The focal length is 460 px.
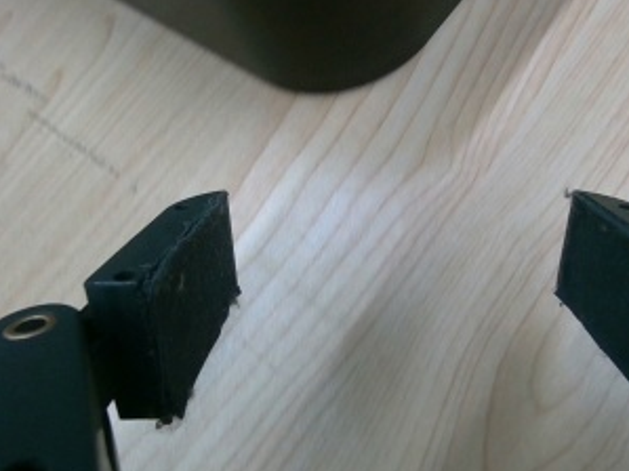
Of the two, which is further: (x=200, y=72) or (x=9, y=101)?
(x=9, y=101)

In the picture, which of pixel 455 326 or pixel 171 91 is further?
pixel 171 91

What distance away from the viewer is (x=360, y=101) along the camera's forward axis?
15.8 cm

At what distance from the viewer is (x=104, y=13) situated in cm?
21.5

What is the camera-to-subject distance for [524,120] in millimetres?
137

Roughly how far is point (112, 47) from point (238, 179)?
0.317ft

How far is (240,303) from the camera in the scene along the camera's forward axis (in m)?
0.146

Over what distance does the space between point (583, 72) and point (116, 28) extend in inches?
7.51

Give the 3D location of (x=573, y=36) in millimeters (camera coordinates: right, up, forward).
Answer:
(86, 66, 141)

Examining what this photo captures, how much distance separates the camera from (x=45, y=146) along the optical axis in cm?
19.6

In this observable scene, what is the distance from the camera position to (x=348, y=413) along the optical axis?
0.410ft

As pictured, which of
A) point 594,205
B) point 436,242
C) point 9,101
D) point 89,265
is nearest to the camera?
point 594,205

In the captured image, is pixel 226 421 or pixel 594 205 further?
pixel 226 421

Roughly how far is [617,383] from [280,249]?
0.333ft

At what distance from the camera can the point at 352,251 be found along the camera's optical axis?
14.0cm

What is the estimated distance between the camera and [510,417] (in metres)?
0.112

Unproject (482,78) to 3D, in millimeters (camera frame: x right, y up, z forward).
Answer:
(56, 52, 146)

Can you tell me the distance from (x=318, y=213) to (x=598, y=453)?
0.330 ft

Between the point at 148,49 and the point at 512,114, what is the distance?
15.0cm

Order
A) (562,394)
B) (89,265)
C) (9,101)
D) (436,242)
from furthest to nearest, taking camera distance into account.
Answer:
(9,101) > (89,265) > (436,242) > (562,394)

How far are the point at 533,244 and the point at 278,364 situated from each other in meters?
0.081

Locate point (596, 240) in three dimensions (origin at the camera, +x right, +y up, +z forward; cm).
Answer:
(5.5, -0.1, 8.3)

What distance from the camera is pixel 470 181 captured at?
0.136m
